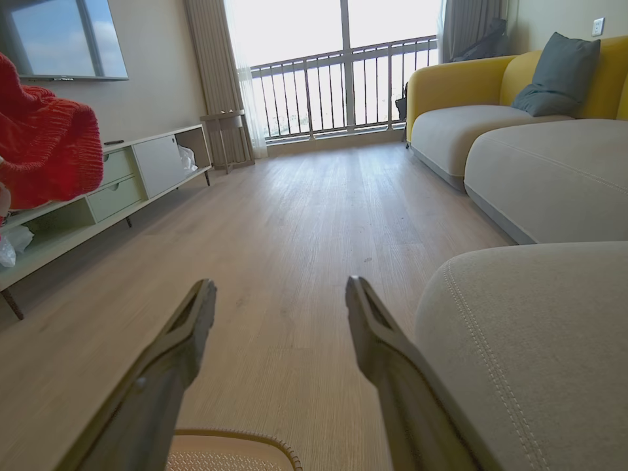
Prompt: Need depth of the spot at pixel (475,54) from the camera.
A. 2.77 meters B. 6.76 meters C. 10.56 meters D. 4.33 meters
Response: A.

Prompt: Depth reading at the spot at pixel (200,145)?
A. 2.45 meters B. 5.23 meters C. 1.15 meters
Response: A.

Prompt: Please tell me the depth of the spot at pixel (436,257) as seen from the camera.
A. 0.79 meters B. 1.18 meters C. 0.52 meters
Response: B.

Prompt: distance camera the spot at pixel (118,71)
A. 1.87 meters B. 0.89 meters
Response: A.

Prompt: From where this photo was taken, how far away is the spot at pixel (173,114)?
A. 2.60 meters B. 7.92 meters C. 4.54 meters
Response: A.

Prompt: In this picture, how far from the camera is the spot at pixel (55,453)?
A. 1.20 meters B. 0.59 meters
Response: B.

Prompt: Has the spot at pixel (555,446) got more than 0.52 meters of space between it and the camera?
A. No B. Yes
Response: A.

